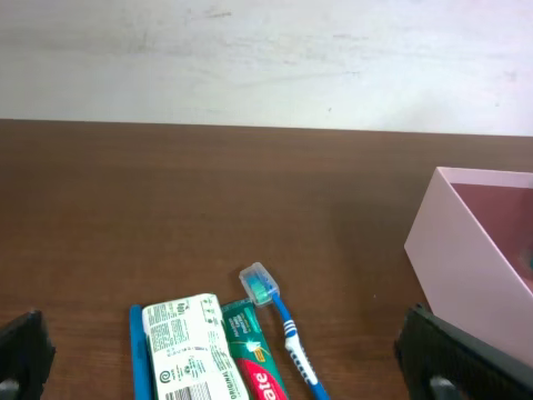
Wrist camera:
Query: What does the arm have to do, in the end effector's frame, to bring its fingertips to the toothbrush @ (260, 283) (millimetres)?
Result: Move the gripper 28 millimetres to the right, 124 millimetres down and 172 millimetres forward.
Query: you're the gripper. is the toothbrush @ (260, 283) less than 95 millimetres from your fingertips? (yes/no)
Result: no
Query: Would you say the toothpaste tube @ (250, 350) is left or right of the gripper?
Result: That's right.
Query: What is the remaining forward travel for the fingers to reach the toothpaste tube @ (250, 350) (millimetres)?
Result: About 107 millimetres, forward only.
